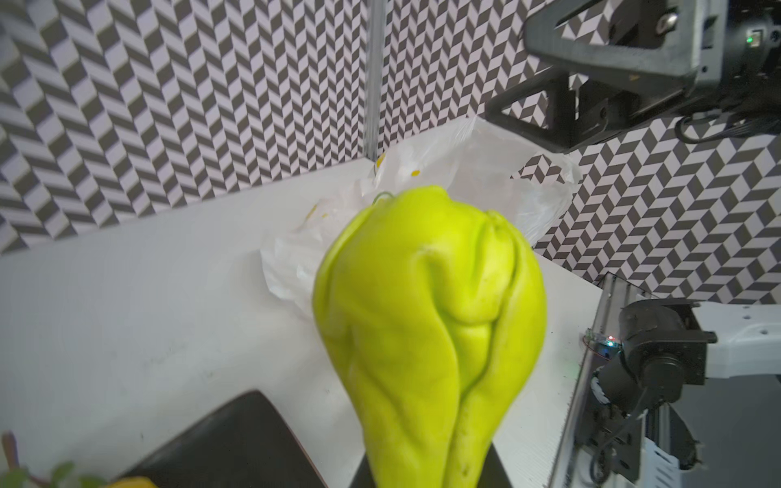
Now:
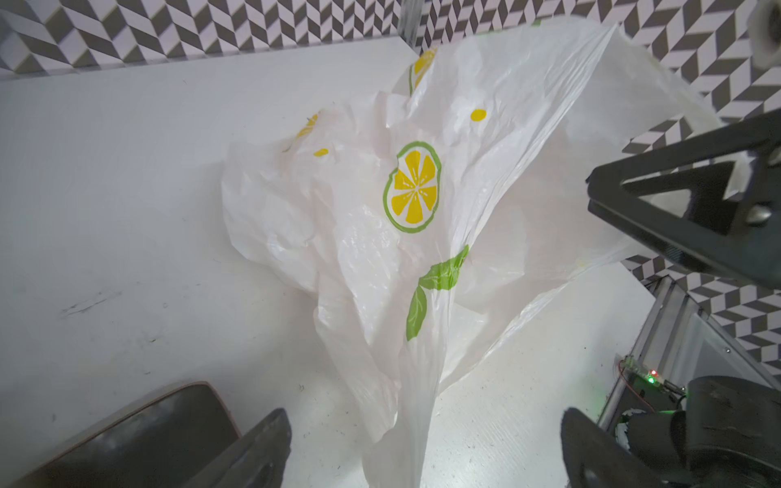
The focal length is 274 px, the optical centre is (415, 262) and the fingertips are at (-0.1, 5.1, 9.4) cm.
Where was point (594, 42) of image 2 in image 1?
[466, 126]
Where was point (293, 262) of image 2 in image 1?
[313, 281]
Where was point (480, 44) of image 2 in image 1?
[410, 141]
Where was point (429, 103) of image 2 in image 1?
[386, 176]
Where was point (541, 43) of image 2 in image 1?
[442, 133]
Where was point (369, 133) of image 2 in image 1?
[352, 202]
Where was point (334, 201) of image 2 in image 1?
[336, 235]
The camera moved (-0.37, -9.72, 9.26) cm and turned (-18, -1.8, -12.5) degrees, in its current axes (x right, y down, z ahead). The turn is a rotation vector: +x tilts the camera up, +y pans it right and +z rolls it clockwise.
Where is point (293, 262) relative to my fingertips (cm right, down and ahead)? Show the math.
In image 1: (313, 281)
Lens distortion: small
With the camera's turn undone = (313, 281) rotated by (18, 1.8, 12.5) degrees = (327, 172)
Shift in y = 172 - 262 = -90 px
Pixels from centre = 172 - 262 = -90 px
Depth = (focal length * move down - pixels from centre * move ahead) / shift = (274 * (-9.72) - (-90) * 9.26) / (-90) = (-2663.28 - (-833.4)) / (-90) = -1829.88 / (-90) = 20.3 cm
Right of the camera: about -9.2 cm
Down from the camera: about 0.0 cm
Offset = (right, down, depth) - fingertips = (-9.2, 0.0, 20.3) - (-0.1, 5.1, 9.4) = (-9.1, -5.1, 10.9) cm
Is that point where the fingertips would close? no
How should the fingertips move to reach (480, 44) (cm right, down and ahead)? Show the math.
In image 1: (410, 141)
Lens distortion: small, but non-square pixels can throw off triangulation
Estimated depth: about 19.4 cm
Right of the camera: about 4.5 cm
Down from the camera: about -14.6 cm
Offset = (right, down, depth) - fingertips = (4.5, -14.6, 19.4) - (-0.1, 5.1, 9.4) = (4.6, -19.7, 10.0) cm
Is that point where the fingertips would close? no
